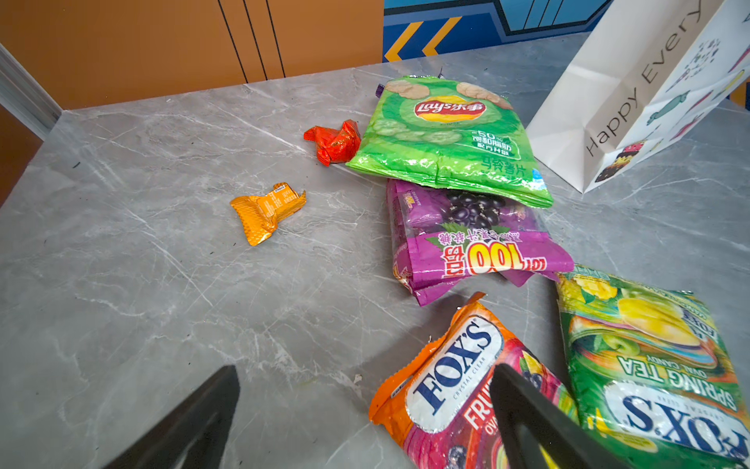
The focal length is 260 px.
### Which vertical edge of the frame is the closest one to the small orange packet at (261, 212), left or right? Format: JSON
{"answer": "left"}

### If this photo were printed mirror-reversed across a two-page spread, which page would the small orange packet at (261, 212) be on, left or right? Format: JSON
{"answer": "right"}

